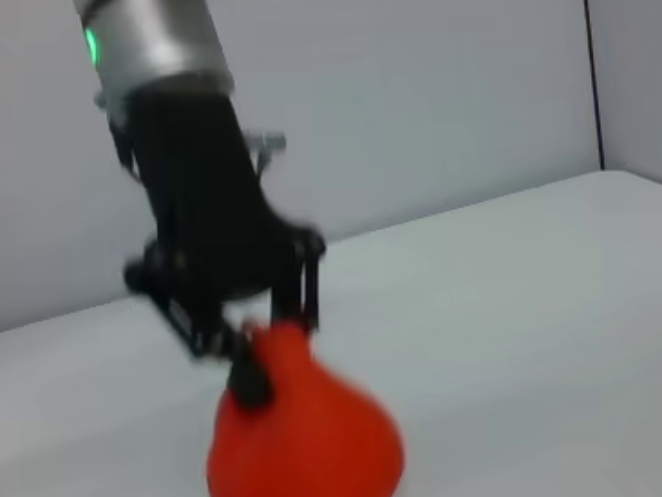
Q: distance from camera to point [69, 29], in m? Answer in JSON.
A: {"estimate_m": 0.845}
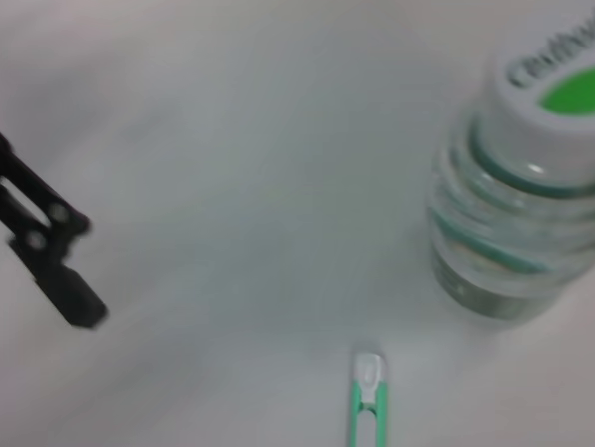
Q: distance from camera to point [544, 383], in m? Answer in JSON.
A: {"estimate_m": 0.263}
